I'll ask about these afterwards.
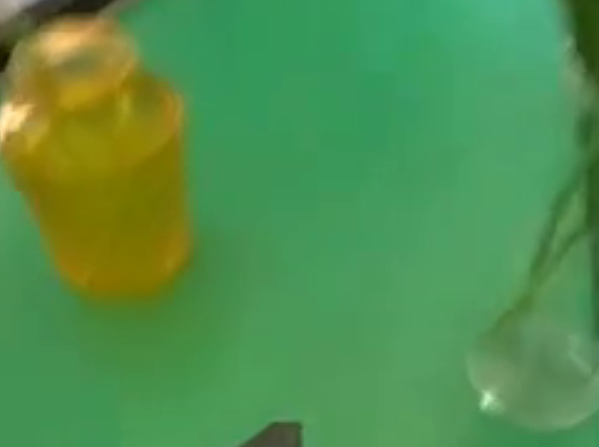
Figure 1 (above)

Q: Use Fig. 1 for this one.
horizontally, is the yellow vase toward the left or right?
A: Left.
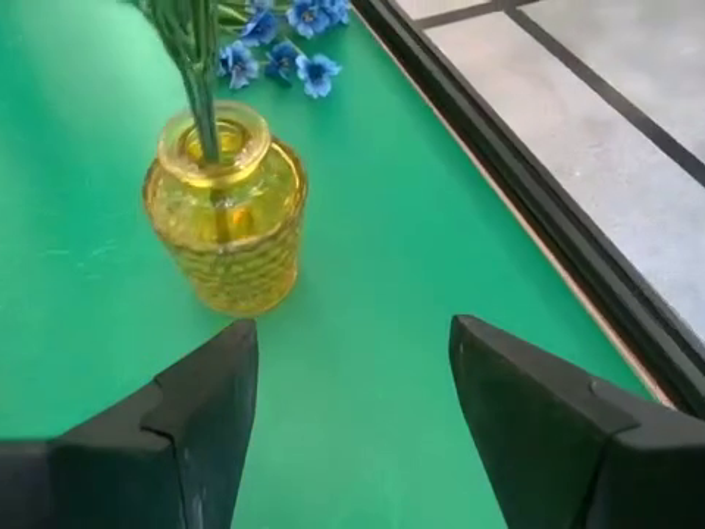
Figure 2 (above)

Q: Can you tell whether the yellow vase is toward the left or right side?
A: Left.
